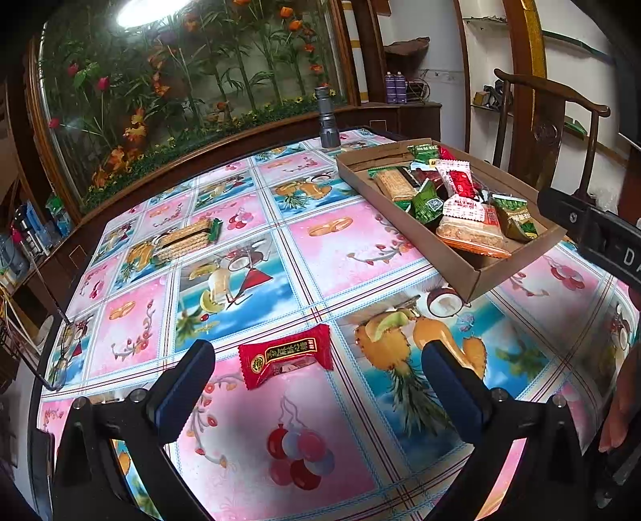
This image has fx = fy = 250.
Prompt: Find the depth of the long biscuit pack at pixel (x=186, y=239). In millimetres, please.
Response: 293 mm, roughly.

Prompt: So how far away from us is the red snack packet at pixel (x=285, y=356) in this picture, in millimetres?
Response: Approximately 154 mm.

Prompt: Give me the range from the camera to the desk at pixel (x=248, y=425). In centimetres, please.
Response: Roughly 13.6 cm from the viewpoint.

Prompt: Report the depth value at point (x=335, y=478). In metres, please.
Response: It's 0.103 m away.

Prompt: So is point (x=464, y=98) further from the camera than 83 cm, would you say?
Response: yep

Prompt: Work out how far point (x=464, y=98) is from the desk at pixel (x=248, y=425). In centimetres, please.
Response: Straight line: 178.4 cm.

